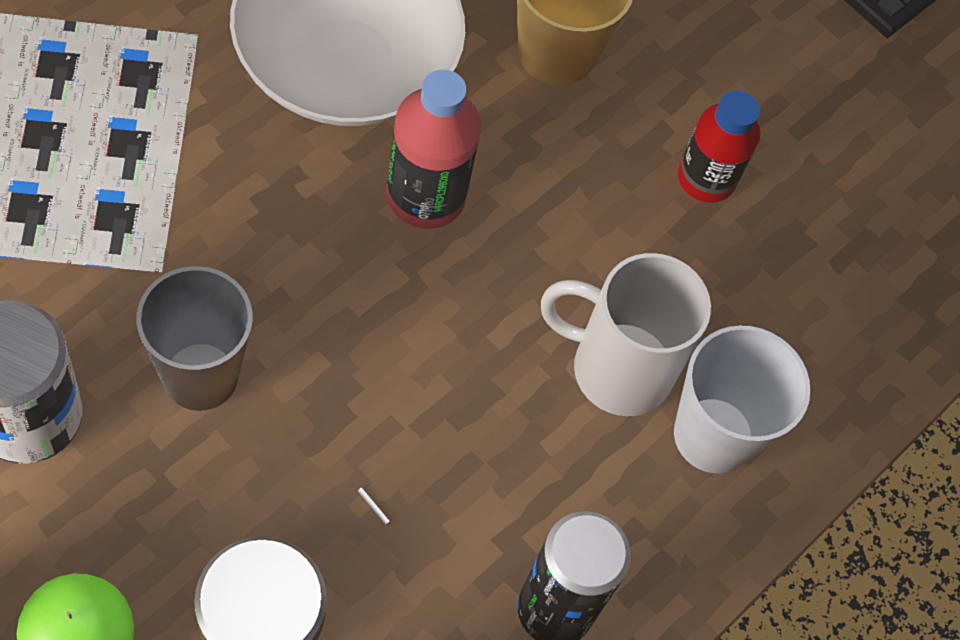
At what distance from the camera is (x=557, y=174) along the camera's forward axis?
49.50 inches

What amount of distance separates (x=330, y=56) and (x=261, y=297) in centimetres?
21.5

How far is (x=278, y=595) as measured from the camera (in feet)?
3.461

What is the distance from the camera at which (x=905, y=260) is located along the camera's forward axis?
1260mm

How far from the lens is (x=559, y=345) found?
119.5cm

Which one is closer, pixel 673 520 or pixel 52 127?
pixel 673 520

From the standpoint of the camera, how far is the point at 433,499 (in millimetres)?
1132

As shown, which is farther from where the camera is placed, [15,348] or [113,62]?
[113,62]

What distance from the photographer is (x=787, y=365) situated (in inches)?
43.83

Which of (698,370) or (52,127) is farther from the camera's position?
(52,127)

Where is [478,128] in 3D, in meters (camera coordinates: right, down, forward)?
(-0.001, -0.135, 1.144)

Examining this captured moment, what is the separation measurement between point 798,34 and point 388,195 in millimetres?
380

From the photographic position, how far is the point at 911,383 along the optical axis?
121.4 cm

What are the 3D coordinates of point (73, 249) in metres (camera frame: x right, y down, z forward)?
(-0.296, -0.051, 1.183)

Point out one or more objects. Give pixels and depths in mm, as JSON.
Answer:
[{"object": "cup", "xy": [196, 334], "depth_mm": 1146}, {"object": "bowl", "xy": [345, 52], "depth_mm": 1279}]

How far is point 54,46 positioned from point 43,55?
1.2 centimetres

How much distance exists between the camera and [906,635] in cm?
184.6

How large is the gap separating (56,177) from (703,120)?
1.581 ft
